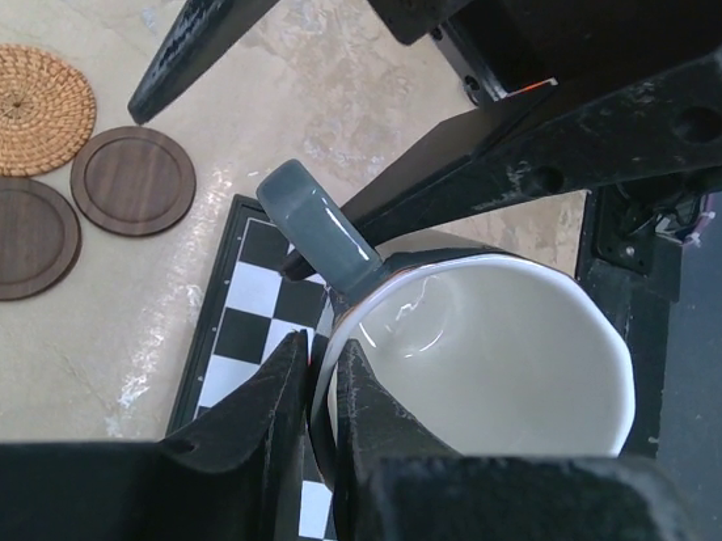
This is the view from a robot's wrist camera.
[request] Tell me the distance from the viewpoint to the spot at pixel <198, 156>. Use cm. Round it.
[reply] 41 cm from the camera.
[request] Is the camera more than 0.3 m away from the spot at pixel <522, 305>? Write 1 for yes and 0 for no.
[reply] 0
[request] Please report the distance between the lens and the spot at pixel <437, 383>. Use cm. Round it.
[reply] It's about 18 cm away.
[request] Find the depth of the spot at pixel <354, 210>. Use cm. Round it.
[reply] The depth is 15 cm.
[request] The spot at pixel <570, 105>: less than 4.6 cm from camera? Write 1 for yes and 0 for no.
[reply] 0
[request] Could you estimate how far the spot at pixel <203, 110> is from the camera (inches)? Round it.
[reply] The camera is 17 in from the spot at pixel <203, 110>.
